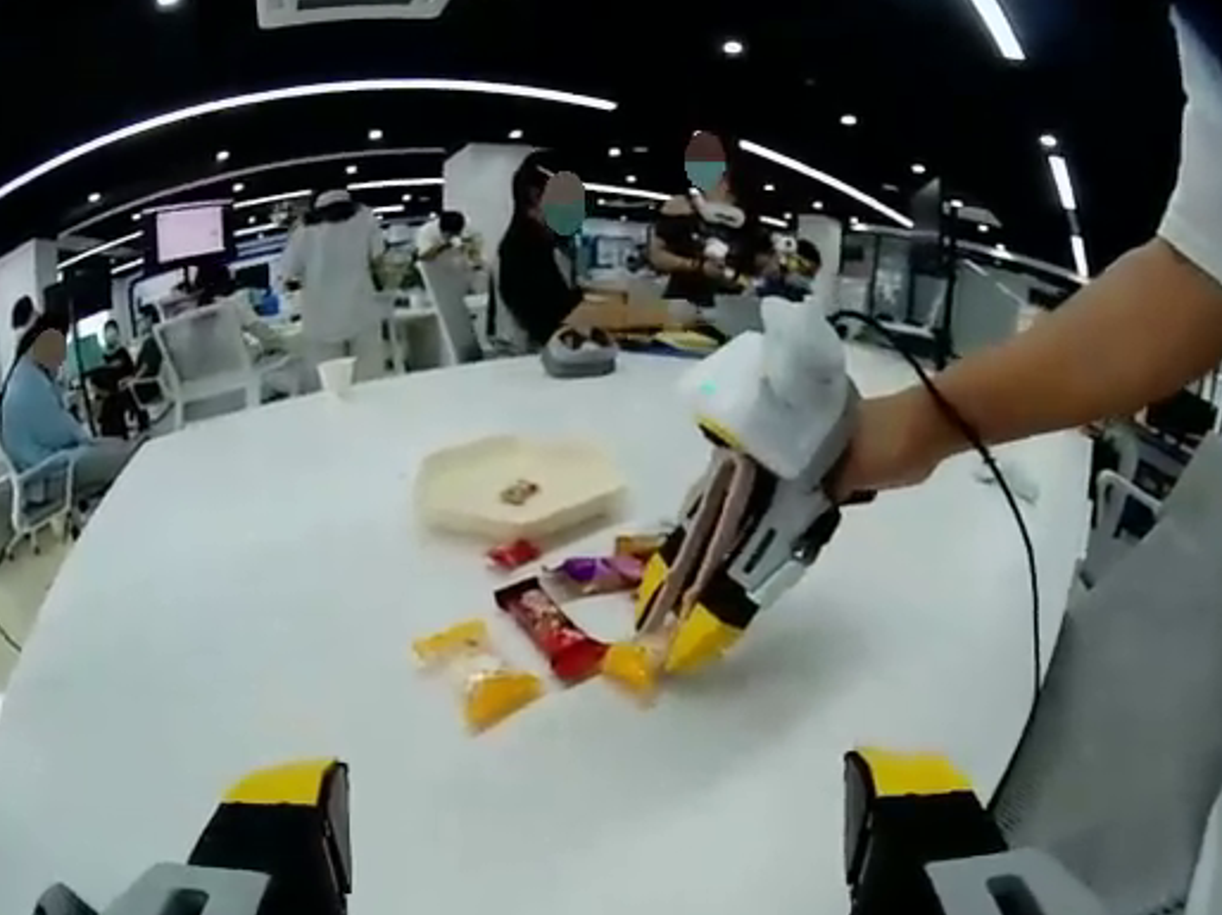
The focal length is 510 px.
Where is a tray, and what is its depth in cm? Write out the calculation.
Location: (460, 483)
Opposite edges: (417, 488), (624, 488)
Span in pixels = 624 − 417 = 207 px
Physical span ≈ 20.6 cm
Distance = focal length × physical span / span in pixels = 510 × 20.6 / 207 = 50.8 cm
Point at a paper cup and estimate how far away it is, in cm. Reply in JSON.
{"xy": [338, 371], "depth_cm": 83.2}
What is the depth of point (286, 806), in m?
0.073
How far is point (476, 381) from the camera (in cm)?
96.5
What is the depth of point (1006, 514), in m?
0.510
